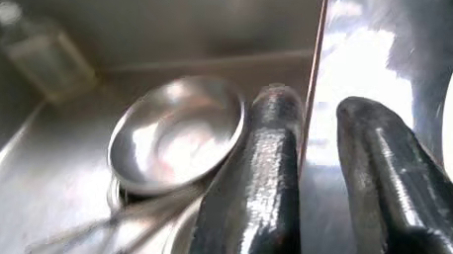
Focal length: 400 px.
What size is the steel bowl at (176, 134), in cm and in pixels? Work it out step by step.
Actual size: about 17.8 cm
Opposite edges: (113, 172), (241, 96)
Apparent size = sqrt((241 - 113)^2 + (172 - 96)^2) = 149 px
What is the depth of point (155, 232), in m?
0.427
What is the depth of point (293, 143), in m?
0.076
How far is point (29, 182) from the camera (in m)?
0.527
